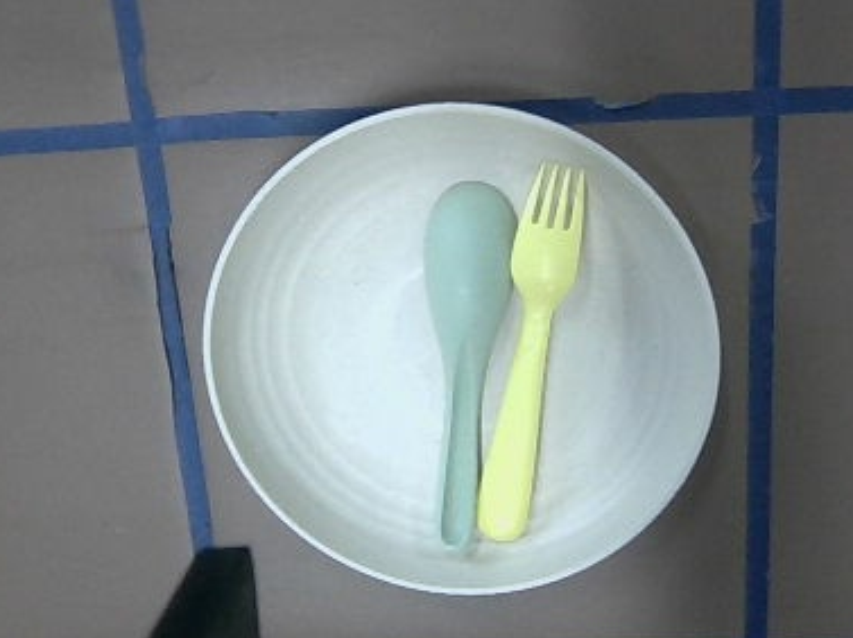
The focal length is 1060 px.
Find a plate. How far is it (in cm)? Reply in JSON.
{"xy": [324, 363], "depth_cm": 43.7}
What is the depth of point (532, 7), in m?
0.396
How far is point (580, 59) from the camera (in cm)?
40.1
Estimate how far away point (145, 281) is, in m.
0.432
